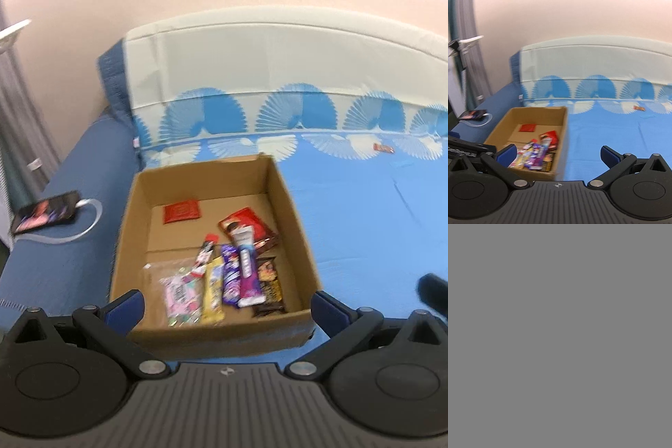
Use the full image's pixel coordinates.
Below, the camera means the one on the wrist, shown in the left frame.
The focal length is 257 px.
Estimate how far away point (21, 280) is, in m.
0.31
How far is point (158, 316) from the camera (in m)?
0.40
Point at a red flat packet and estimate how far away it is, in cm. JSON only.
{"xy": [181, 211], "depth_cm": 55.5}
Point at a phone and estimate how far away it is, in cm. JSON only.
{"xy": [47, 212], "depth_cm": 39.3}
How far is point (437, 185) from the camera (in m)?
0.57
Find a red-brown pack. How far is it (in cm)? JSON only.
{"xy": [252, 221], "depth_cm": 51.5}
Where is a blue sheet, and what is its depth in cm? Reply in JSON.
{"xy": [391, 224], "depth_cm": 51.4}
